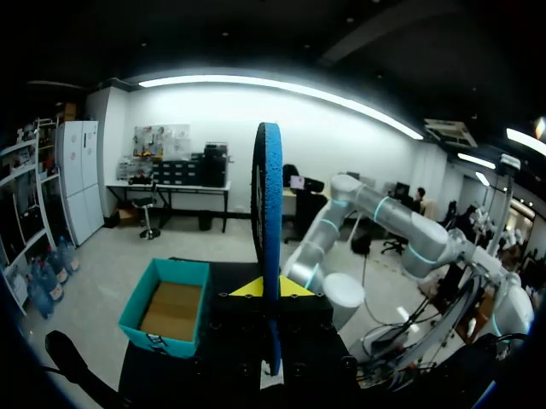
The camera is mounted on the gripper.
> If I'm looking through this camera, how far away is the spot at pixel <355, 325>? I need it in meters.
~1.367 meters
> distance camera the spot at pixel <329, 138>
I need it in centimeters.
~317.1 centimeters
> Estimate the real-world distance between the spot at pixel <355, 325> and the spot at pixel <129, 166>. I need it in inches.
~163.0 inches
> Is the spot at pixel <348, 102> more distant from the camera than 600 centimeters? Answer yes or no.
no
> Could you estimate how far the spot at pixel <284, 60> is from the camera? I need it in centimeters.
~218.8 centimeters
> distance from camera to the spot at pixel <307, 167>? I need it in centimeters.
~327.5 centimeters
